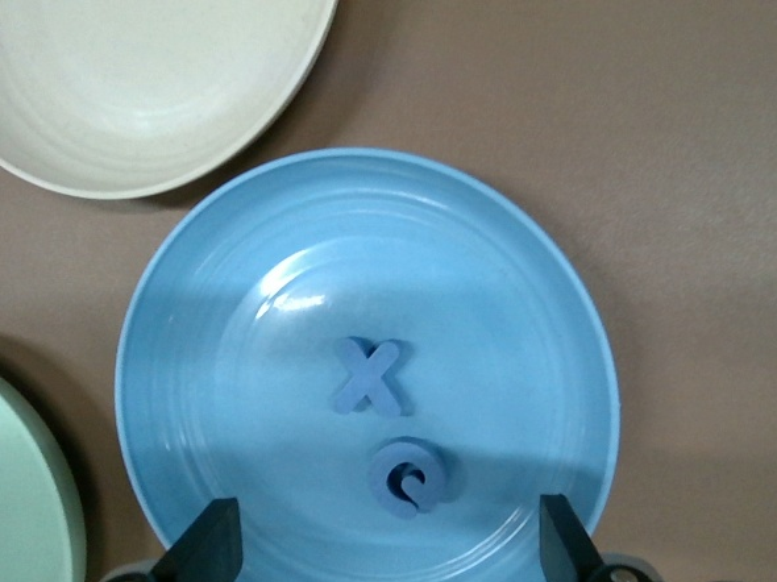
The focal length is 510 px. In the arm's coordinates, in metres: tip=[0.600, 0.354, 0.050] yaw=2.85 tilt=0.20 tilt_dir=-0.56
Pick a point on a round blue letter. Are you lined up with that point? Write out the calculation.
Round blue letter: pixel (411, 478)
Where the gripper would land: (416, 461)
Gap right in the image ~ -0.002 m
Gap up in the image ~ -0.008 m
Image right, in the arm's axes = (cos(yaw), sin(yaw)) = (cos(2.85), sin(2.85)) = (-0.958, 0.287)
Image up, in the arm's axes = (-sin(yaw), cos(yaw)) = (-0.287, -0.958)
Move = gap right * image right + gap up * image up = -0.002 * (-0.958, 0.287) + (-0.008) * (-0.287, -0.958) = (0.004, 0.007) m
Goal = tip + move = (0.600, 0.354) + (0.004, 0.007) = (0.604, 0.361) m
Length of the move = sqrt(0.004**2 + 0.007**2) = 0.008 m
Lined up (within 0.02 m)? 0.008 < 0.02, so yes
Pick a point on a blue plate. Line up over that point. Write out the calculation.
Blue plate: pixel (199, 396)
Where the gripper would land: (416, 461)
Gap right in the image ~ -0.094 m
Gap up in the image ~ 0.024 m
Image right, in the arm's axes = (cos(yaw), sin(yaw)) = (cos(2.85), sin(2.85)) = (-0.958, 0.287)
Image up, in the arm's axes = (-sin(yaw), cos(yaw)) = (-0.287, -0.958)
Move = gap right * image right + gap up * image up = -0.094 * (-0.958, 0.287) + 0.024 * (-0.287, -0.958) = (0.083, -0.050) m
Goal = tip + move = (0.600, 0.354) + (0.083, -0.050) = (0.683, 0.304) m
Length of the move = sqrt(0.083**2 + (-0.050)**2) = 0.097 m
Lined up before moving (within 0.02 m)? 0.097 >= 0.02, so no
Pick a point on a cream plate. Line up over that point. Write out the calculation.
Cream plate: pixel (146, 79)
Where the gripper would land: (416, 461)
Gap right in the image ~ -0.115 m
Gap up in the image ~ 0.160 m
Image right, in the arm's axes = (cos(yaw), sin(yaw)) = (cos(2.85), sin(2.85)) = (-0.958, 0.287)
Image up, in the arm's axes = (-sin(yaw), cos(yaw)) = (-0.287, -0.958)
Move = gap right * image right + gap up * image up = -0.115 * (-0.958, 0.287) + 0.160 * (-0.287, -0.958) = (0.064, -0.186) m
Goal = tip + move = (0.600, 0.354) + (0.064, -0.186) = (0.664, 0.168) m
Length of the move = sqrt(0.064**2 + (-0.186)**2) = 0.197 m
Lined up before moving (within 0.02 m)? 0.197 >= 0.02, so no
